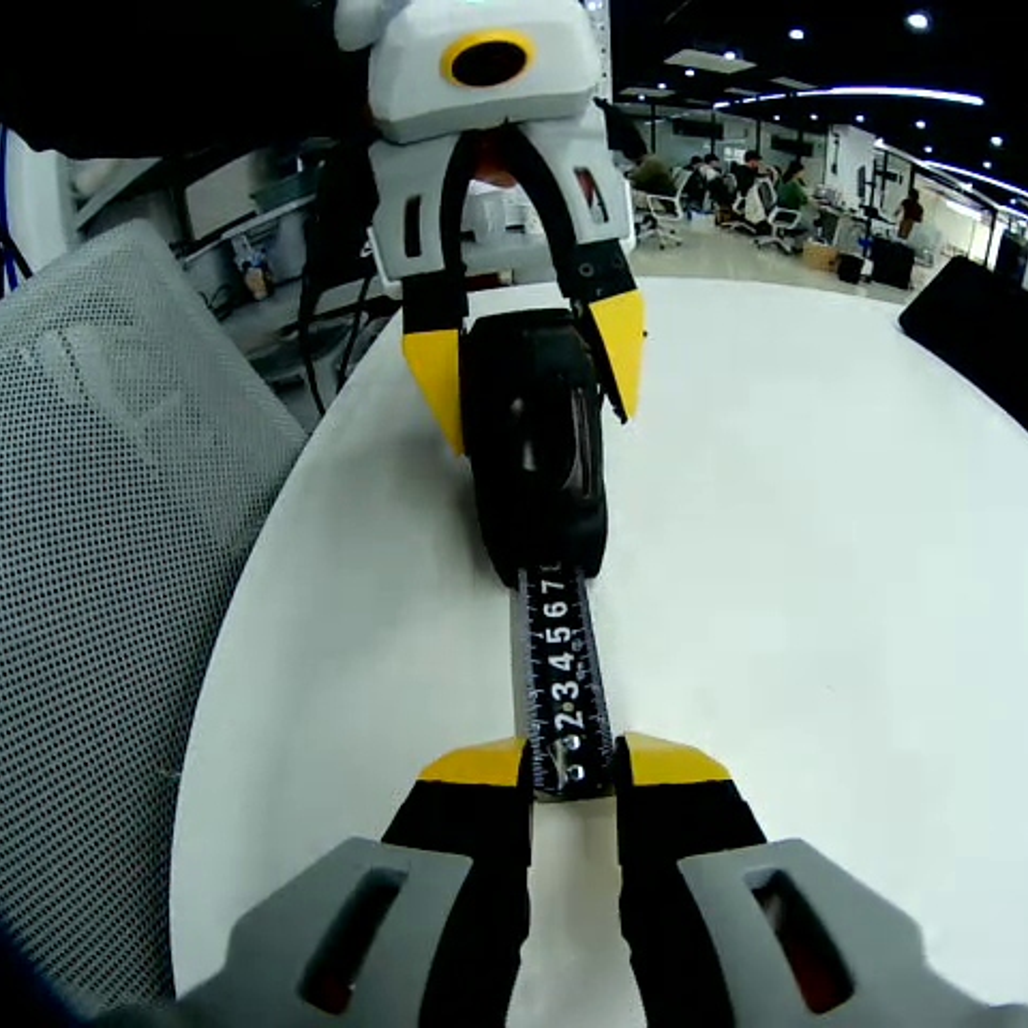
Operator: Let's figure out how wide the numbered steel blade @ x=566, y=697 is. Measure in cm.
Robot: It measures about 2.3 cm.
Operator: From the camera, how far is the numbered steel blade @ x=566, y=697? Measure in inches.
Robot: About 5.0 in.
